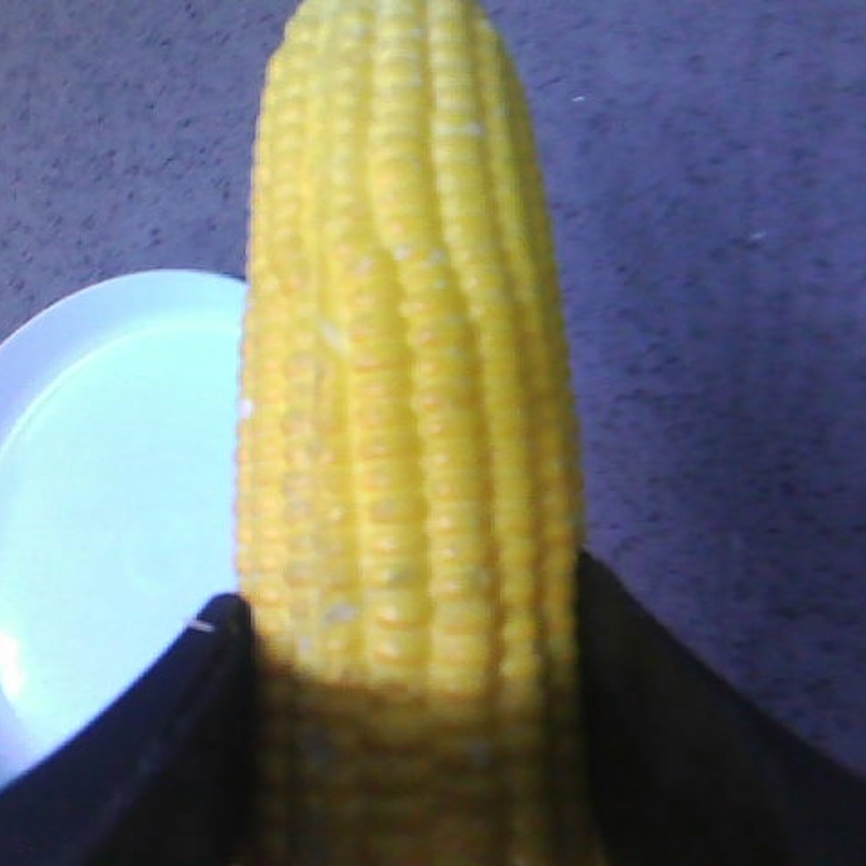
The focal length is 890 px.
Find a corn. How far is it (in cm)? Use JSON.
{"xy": [410, 504], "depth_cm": 9.8}
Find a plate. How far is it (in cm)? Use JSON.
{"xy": [65, 536], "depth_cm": 30.8}
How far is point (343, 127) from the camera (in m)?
0.115
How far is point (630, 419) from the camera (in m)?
0.251
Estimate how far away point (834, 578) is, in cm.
22.3
